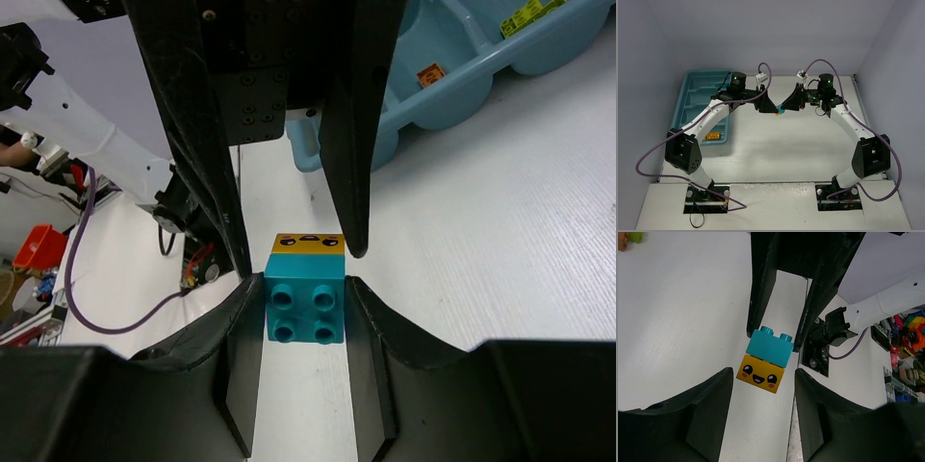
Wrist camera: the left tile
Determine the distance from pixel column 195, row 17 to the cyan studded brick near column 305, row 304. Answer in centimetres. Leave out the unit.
11
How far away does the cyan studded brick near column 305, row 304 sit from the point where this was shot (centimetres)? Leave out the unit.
15
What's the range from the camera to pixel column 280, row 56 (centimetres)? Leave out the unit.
16
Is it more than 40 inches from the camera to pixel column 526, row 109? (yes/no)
No
